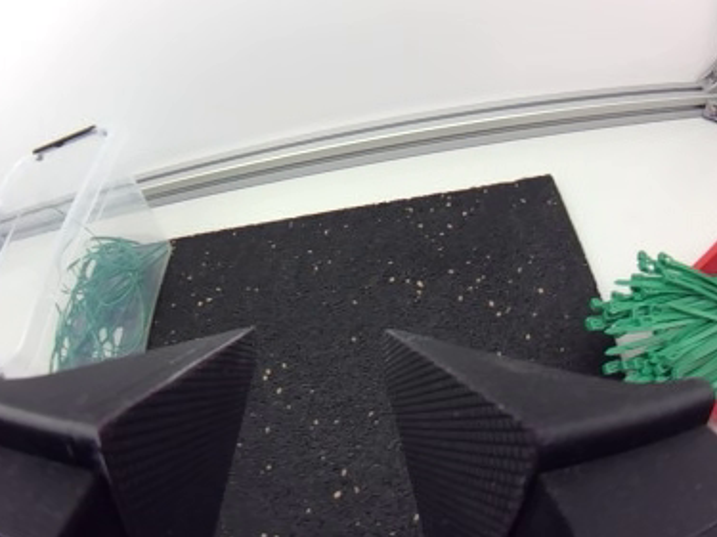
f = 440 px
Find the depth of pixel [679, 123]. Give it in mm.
480 millimetres.
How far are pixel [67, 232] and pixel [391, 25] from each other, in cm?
39.4 centimetres.
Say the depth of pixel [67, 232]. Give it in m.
0.301 metres.
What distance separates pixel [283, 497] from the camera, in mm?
323 millimetres.
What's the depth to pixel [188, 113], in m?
0.514 metres.
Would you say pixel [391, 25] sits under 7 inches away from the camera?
No.
